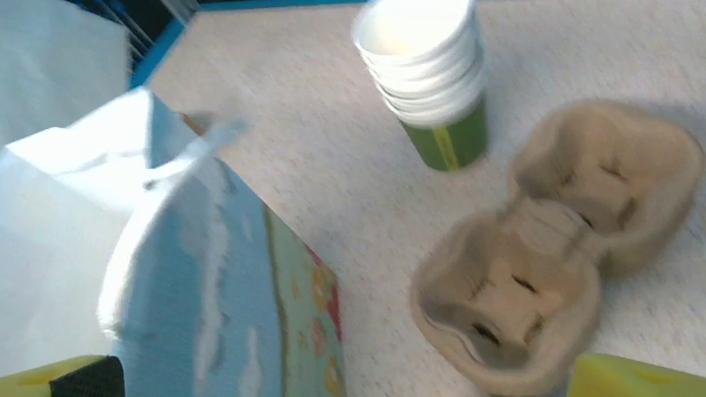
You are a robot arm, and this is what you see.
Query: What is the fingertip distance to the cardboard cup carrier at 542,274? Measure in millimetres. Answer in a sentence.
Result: From the end effector fingertips to the cardboard cup carrier at 542,274 it is 255 mm.
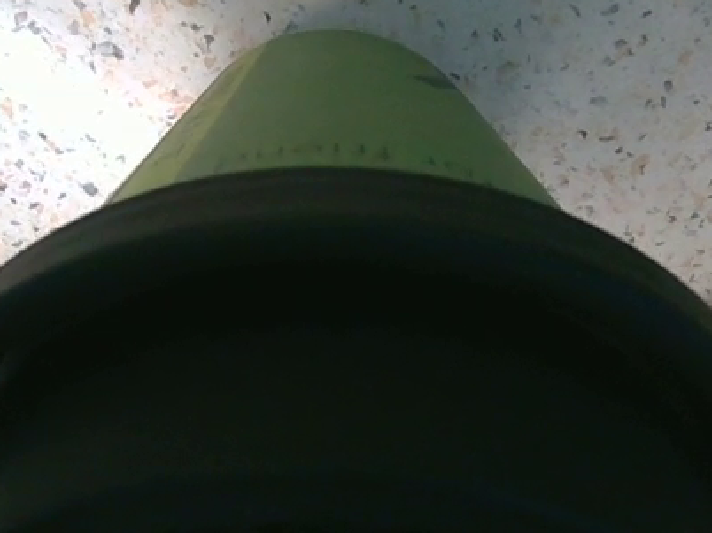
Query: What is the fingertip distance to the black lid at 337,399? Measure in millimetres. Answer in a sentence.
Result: From the end effector fingertips to the black lid at 337,399 it is 52 mm.
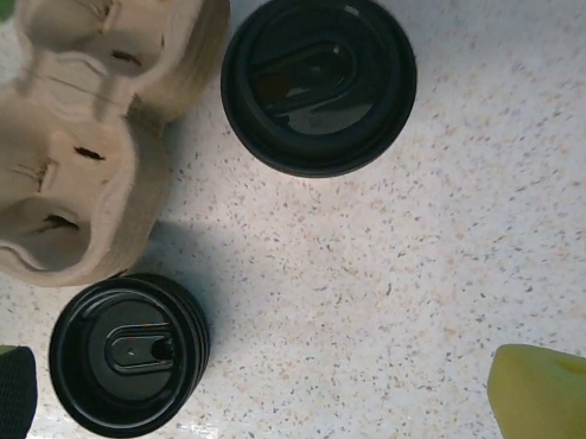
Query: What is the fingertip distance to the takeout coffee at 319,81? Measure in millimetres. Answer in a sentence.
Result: From the end effector fingertips to the takeout coffee at 319,81 it is 140 mm.
